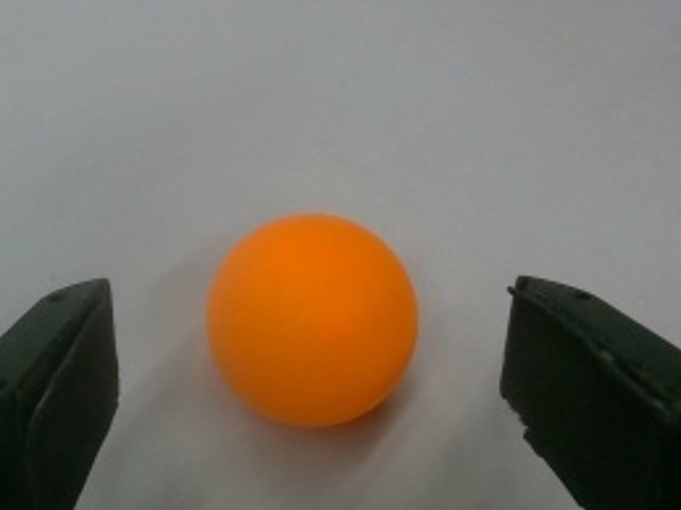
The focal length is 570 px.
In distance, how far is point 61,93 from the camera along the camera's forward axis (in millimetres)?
155

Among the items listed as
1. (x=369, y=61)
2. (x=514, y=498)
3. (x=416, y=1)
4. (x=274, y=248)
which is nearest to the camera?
(x=274, y=248)

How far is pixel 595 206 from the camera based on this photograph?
16.5 cm

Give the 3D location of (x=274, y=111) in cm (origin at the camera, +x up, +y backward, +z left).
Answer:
(4.1, -16.5, 1.9)

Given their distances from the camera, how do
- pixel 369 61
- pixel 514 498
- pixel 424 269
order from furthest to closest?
1. pixel 369 61
2. pixel 424 269
3. pixel 514 498

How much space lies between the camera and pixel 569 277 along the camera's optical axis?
0.494 ft

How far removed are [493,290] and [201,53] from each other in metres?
0.11

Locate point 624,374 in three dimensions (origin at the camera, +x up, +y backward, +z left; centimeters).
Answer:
(-1.5, -7.4, -3.4)

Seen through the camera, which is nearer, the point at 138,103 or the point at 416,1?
the point at 138,103

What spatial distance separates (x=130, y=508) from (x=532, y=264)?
0.360 ft

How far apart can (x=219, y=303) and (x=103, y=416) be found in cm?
2.7

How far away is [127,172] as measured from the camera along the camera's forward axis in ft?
0.47

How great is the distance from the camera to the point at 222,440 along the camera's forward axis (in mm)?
113

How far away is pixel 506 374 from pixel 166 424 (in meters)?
0.07

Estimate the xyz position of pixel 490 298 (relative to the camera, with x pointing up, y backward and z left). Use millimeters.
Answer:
(-11, -143, -35)

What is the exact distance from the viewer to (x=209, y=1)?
0.19 metres

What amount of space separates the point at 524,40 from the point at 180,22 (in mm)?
113

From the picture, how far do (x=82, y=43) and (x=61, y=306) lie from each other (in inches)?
4.72

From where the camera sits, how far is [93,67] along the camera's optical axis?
0.533 ft

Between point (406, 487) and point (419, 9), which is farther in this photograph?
point (419, 9)

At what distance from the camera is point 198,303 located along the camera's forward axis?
128 millimetres

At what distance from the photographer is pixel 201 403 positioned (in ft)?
0.38
